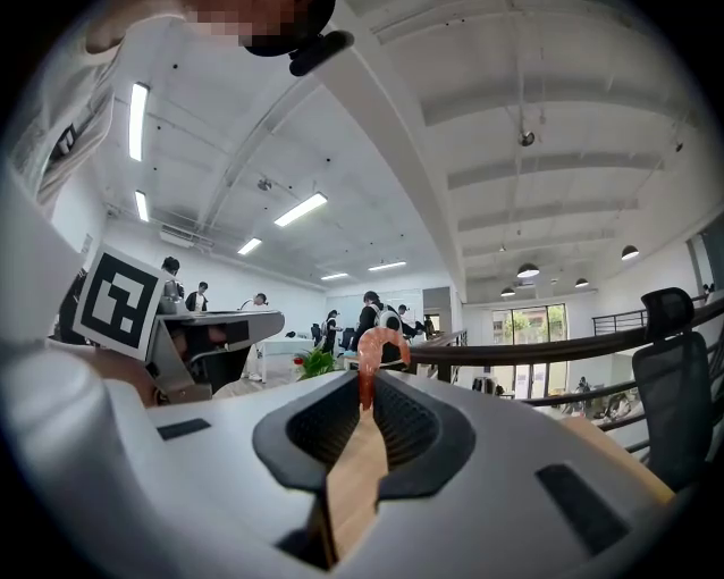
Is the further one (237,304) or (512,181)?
(237,304)

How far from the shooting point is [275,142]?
6.621 ft

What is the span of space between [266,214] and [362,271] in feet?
12.99

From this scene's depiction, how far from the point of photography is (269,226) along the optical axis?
4465 mm

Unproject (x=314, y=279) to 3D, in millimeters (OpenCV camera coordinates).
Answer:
(-1952, -398, 6977)

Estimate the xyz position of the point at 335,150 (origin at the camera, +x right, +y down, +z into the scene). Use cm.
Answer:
(-43.9, -224.0, 230.5)

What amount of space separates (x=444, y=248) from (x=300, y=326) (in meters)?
5.85

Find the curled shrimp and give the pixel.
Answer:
(379, 345)

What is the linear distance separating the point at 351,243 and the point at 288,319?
3622mm

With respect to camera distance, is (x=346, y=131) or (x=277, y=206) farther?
(x=277, y=206)

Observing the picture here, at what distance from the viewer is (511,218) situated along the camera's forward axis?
326.0 cm

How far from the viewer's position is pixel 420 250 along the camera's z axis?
5.66 metres

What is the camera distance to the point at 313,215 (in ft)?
13.29

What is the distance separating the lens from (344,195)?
11.150ft

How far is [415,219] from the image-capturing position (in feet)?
13.36

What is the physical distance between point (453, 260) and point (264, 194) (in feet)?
13.15

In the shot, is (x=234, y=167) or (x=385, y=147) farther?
(x=234, y=167)

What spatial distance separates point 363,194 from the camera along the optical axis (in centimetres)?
334.2
